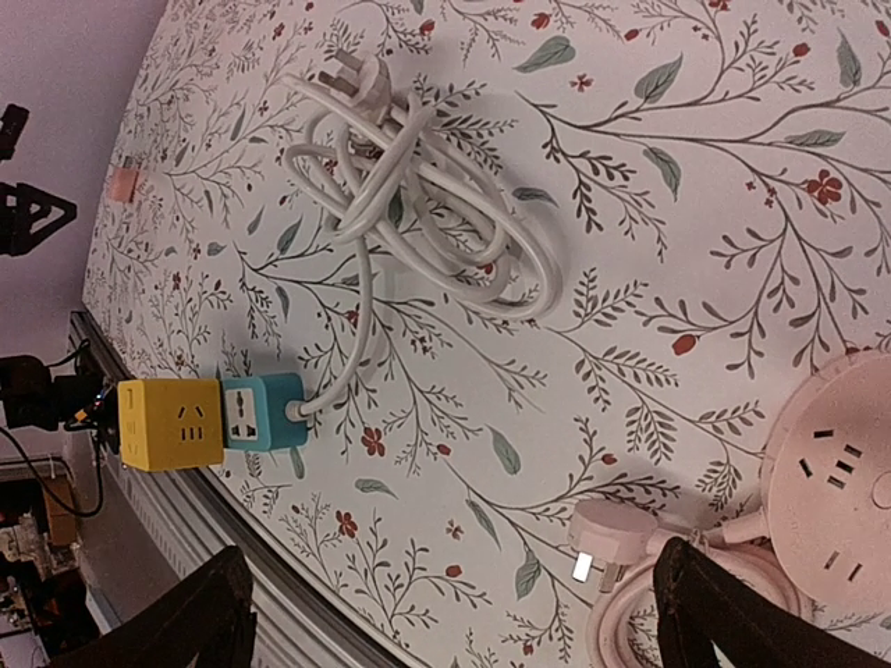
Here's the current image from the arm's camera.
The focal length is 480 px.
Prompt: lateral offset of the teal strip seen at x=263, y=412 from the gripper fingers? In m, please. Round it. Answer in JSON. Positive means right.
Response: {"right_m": -0.11}

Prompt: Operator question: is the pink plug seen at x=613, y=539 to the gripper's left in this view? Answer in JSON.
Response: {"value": false}

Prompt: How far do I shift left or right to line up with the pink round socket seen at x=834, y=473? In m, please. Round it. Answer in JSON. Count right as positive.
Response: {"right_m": 0.14}

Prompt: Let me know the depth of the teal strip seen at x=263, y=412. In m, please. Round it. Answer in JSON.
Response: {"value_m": 0.28}

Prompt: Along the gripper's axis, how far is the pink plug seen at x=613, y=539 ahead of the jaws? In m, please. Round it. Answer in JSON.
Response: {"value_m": 0.05}

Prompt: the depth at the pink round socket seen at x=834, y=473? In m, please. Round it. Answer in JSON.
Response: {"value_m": 0.13}

